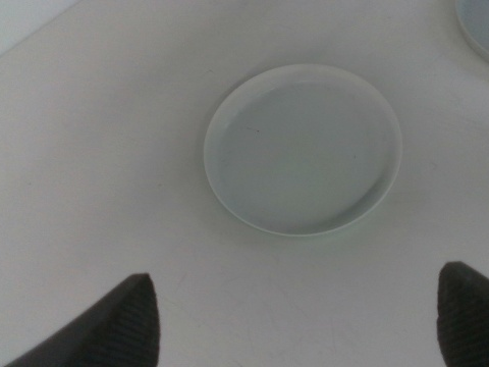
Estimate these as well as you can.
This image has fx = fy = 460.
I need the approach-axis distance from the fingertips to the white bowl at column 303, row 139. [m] 0.346 meters.
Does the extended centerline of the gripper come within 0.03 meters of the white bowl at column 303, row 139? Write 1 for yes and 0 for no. 0
